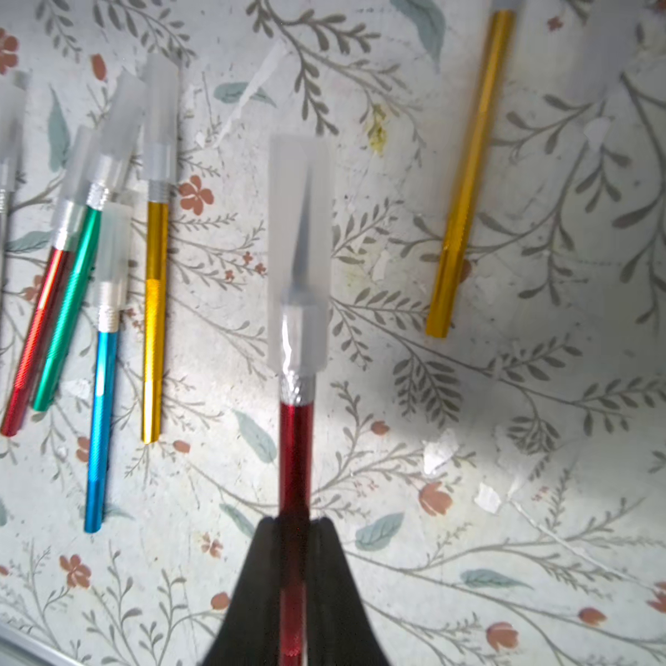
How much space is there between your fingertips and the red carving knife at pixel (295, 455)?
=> 2.9 centimetres
